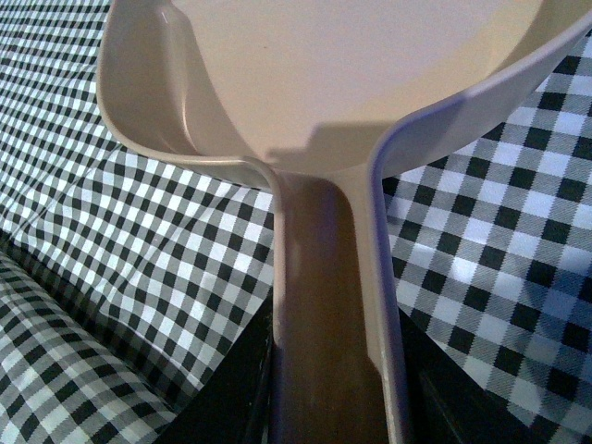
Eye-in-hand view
- pixel of the pan: 324,65
- the spot at 378,61 camera distance (mm): 181
- camera depth of the spot at 513,168 (mm): 177
- dustpan handle (x, y): 324,306
